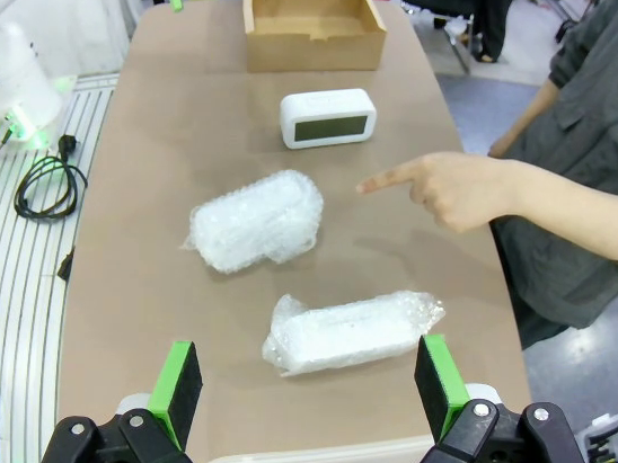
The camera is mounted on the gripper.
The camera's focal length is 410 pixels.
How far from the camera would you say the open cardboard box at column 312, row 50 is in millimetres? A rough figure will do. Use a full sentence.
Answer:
The distance from the camera to the open cardboard box at column 312, row 50 is 667mm.
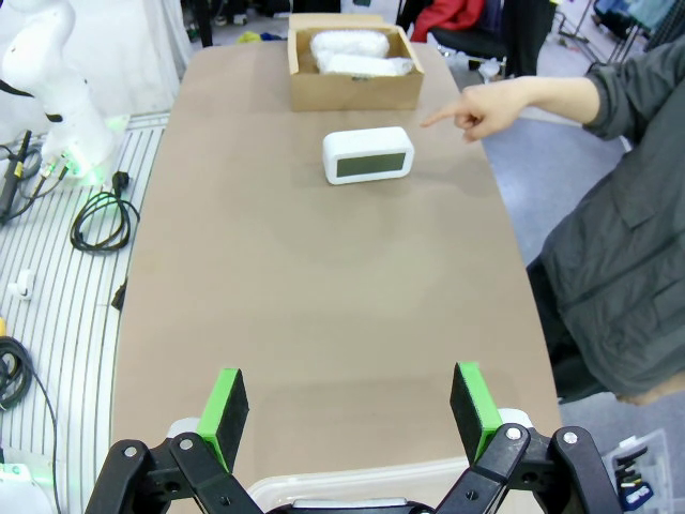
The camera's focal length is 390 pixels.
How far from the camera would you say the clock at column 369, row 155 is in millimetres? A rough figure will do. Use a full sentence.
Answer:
The distance from the camera to the clock at column 369, row 155 is 569mm.
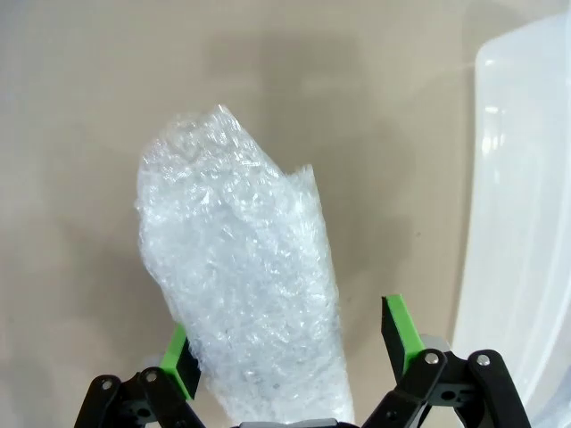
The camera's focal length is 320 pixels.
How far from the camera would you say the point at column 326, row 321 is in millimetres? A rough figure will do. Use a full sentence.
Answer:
The distance from the camera to the point at column 326, row 321 is 108mm.
